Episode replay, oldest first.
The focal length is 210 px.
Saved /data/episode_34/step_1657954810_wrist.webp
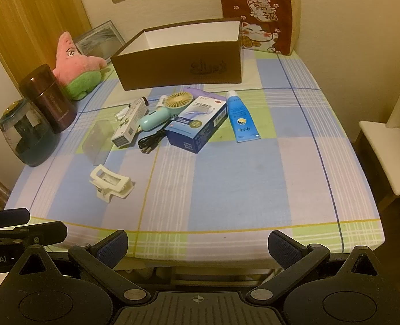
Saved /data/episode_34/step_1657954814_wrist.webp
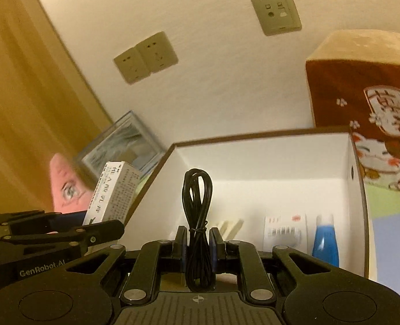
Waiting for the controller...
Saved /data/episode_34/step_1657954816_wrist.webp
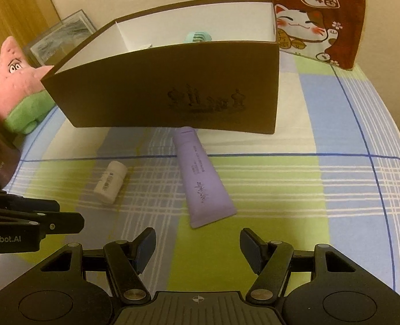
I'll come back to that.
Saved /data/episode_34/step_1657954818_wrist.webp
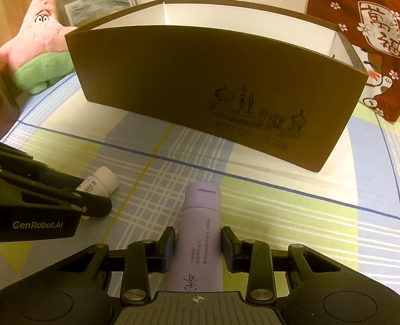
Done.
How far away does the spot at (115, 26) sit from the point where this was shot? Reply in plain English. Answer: In this image, the depth of the spot at (115, 26) is roughly 28.7 centimetres.
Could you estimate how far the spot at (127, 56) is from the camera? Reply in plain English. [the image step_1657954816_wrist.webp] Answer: The camera is separated from the spot at (127, 56) by 20.1 centimetres.
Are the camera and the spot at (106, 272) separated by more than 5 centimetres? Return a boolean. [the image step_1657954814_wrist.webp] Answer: True
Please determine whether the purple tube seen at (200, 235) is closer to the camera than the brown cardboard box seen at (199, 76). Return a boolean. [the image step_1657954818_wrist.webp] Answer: True
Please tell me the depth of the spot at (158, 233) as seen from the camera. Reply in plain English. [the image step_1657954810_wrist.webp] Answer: From the lens, the spot at (158, 233) is about 29.7 centimetres away.
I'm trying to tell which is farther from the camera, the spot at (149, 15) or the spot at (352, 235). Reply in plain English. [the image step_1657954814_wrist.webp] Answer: For the spot at (149, 15) versus the spot at (352, 235), the deeper object is the spot at (149, 15).
